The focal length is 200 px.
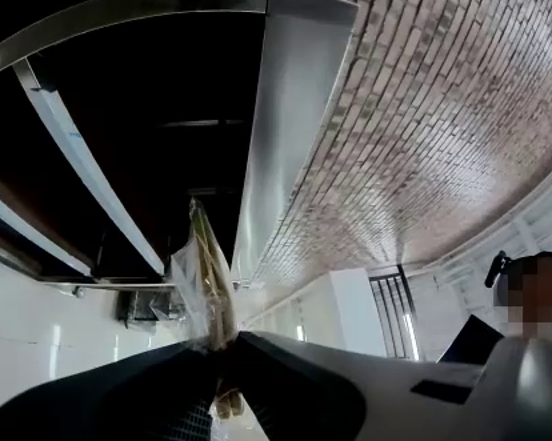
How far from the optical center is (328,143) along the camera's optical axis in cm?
90.2

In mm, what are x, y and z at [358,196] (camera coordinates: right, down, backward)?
(536, -157, -1320)

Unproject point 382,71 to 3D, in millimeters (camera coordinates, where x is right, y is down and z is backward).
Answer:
(414, -545, -646)

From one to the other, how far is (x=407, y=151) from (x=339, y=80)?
61.6cm

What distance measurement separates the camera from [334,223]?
1.569 meters

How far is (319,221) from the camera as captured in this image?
4.972 feet

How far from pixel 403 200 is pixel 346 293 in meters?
1.640

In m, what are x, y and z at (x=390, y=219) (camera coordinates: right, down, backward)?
(0.976, -0.020, -1.687)

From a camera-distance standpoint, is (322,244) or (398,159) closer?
(398,159)

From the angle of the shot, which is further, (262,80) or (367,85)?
(367,85)

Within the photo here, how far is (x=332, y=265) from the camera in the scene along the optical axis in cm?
254.4

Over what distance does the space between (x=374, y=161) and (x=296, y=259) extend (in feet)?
4.390

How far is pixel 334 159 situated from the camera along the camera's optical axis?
99.4cm

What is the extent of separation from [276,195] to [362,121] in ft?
2.434

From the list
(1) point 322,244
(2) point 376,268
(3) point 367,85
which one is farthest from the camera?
(2) point 376,268

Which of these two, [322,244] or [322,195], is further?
[322,244]

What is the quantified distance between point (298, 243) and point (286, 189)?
59.10 inches

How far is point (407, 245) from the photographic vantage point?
240.7 cm

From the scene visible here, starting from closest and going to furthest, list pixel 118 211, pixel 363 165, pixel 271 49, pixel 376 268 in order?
pixel 271 49, pixel 118 211, pixel 363 165, pixel 376 268

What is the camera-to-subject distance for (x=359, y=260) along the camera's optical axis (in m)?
2.560

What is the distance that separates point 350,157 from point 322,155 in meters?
0.161

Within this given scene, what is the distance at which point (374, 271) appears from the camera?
313.7 centimetres

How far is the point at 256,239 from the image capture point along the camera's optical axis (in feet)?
1.429
